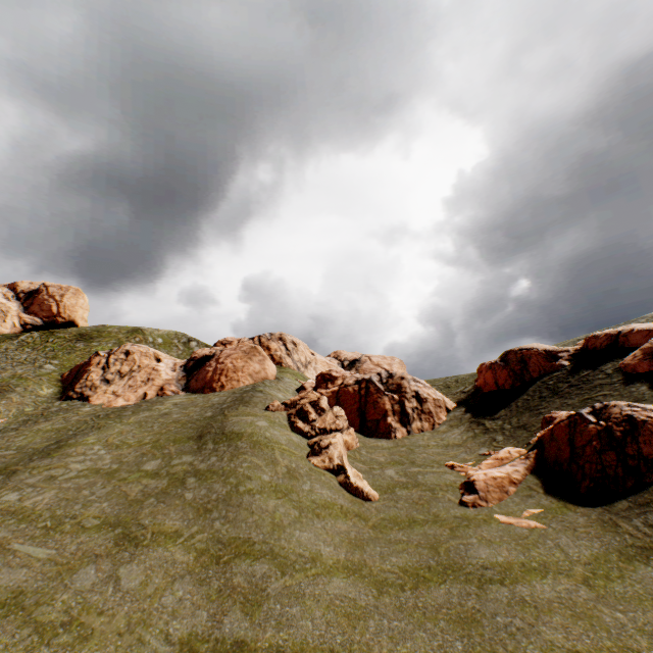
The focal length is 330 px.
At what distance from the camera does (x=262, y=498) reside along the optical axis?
14211 mm

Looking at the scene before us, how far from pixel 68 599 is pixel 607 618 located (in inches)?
578

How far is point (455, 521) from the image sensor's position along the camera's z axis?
1340cm

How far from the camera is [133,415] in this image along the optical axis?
975 inches

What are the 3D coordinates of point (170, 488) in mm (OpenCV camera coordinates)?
(-6959, 7232, 14602)

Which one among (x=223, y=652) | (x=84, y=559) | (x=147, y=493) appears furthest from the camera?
(x=147, y=493)

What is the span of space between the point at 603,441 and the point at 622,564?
5.89 meters

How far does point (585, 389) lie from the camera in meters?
20.7

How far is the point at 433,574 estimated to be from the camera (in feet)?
34.8

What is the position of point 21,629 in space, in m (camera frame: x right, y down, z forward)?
(-7.91, 7.85, 8.48)

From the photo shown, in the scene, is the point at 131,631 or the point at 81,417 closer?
the point at 131,631

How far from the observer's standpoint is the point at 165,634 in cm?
867

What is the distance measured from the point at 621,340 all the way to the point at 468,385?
14358mm

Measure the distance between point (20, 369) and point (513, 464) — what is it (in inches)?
2034

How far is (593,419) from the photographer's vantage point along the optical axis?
15.6 metres

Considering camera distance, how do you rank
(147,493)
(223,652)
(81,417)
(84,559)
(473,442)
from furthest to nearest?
(81,417), (473,442), (147,493), (84,559), (223,652)

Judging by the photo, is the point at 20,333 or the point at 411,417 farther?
the point at 20,333

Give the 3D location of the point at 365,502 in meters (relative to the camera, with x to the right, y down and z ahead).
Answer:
(1.87, 8.37, 15.52)

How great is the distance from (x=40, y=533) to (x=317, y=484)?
1080 cm

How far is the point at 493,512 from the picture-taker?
13836 millimetres

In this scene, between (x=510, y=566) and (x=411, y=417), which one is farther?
(x=411, y=417)

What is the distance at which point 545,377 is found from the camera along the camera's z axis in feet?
83.0

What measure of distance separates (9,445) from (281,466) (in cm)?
1875
